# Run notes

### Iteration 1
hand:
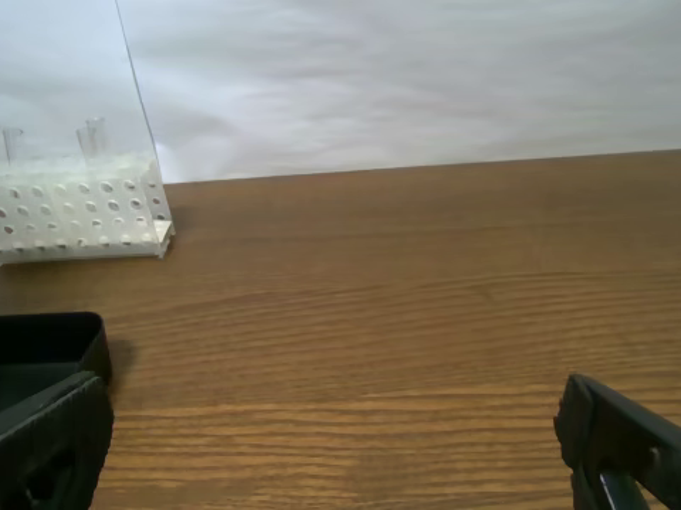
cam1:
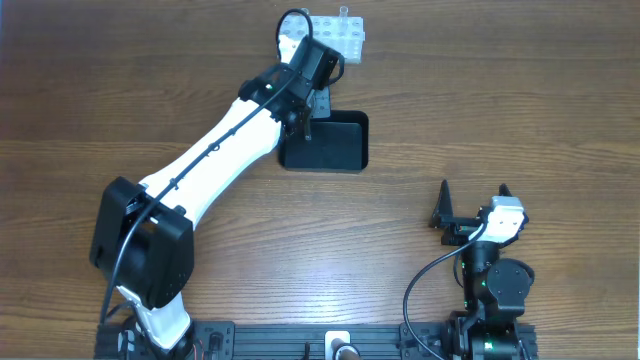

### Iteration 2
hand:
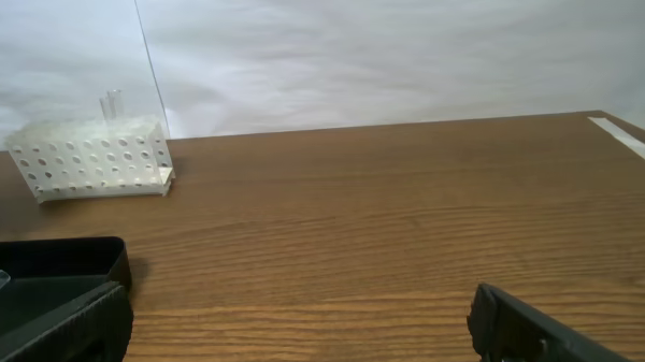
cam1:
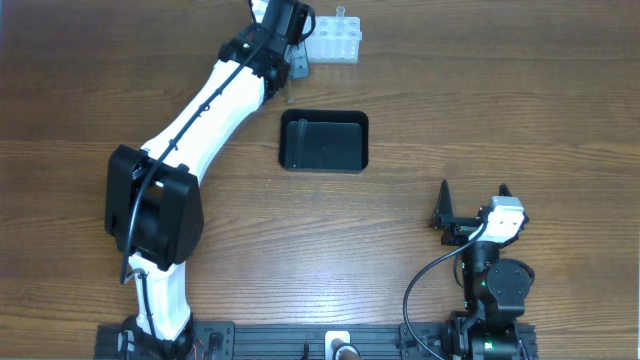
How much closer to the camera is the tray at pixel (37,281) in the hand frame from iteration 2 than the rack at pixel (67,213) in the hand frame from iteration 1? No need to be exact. 101 millimetres.
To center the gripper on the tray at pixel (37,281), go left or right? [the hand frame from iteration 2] Left.
